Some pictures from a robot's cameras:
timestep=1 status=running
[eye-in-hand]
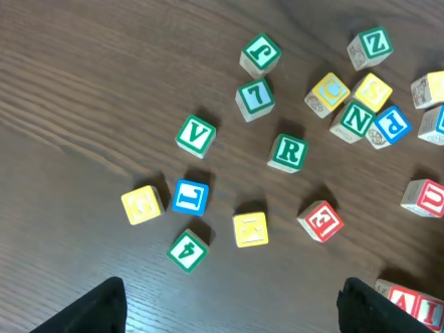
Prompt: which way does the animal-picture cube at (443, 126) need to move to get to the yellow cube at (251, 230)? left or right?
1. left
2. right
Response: 1

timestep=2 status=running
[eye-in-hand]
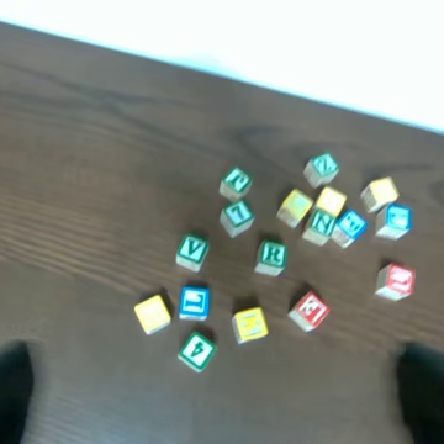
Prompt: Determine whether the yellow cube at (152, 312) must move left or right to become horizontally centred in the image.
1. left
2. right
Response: 2

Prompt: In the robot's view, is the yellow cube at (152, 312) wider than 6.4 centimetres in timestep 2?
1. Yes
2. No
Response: 2

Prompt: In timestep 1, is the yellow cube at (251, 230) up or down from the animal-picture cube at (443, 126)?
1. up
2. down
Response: 2

